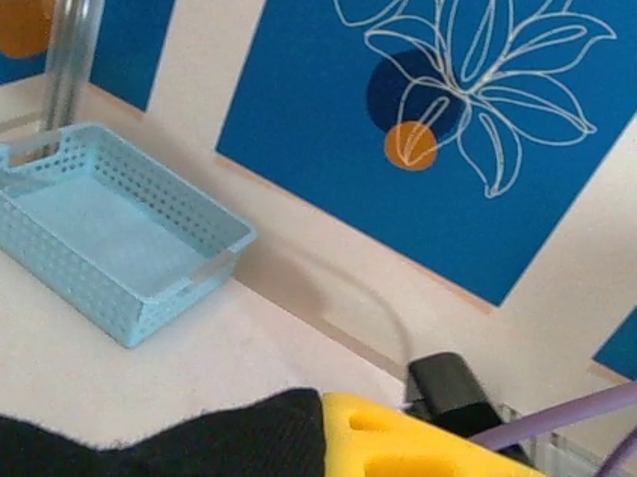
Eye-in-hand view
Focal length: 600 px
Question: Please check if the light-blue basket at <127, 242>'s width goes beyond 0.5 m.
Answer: no

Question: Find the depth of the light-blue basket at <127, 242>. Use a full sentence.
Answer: Seen from the camera, the light-blue basket at <127, 242> lies at a depth of 765 mm.

